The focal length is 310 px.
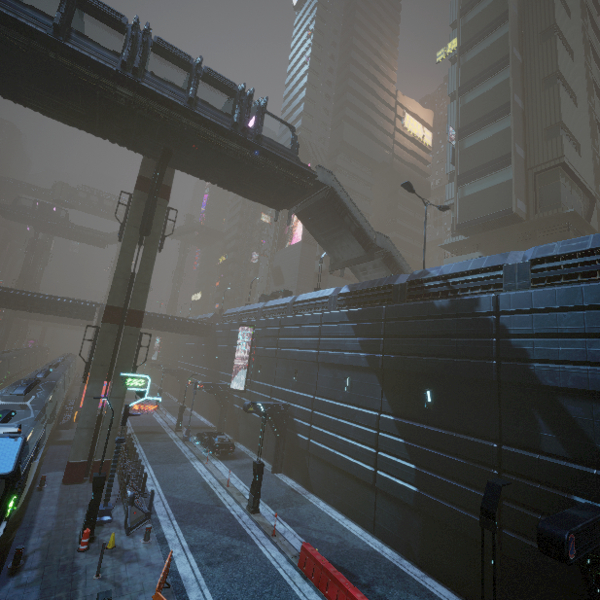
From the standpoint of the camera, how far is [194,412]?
41.6 m

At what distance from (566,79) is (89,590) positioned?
52.7m

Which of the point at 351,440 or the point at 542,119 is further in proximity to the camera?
the point at 542,119

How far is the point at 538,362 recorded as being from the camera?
38.2ft

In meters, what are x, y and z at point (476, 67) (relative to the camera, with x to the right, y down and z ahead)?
(20.73, -27.23, 36.33)

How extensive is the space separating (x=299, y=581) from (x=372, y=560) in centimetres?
382

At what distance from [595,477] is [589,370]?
10.6ft

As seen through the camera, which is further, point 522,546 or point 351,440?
point 351,440

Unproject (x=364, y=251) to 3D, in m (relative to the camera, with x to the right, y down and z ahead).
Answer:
(5.23, -3.97, 25.33)

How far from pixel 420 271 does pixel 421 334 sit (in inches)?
154

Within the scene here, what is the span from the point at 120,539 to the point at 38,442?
601 centimetres

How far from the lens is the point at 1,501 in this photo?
9.78 metres

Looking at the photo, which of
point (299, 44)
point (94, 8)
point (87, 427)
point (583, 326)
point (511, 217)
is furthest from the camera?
point (299, 44)

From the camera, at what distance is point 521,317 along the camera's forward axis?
40.0 feet

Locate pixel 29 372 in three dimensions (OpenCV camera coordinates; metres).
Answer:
(-49.40, 13.31, 56.88)

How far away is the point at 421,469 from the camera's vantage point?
14.4 meters

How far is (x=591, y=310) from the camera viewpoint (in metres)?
10.6

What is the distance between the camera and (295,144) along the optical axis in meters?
21.6

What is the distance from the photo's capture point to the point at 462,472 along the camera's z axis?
506 inches

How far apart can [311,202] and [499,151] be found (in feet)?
73.2

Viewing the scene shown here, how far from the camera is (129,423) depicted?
32.1m

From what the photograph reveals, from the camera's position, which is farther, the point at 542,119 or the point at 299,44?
the point at 299,44

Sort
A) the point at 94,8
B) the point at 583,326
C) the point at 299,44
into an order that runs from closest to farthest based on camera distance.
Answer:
the point at 583,326 → the point at 94,8 → the point at 299,44
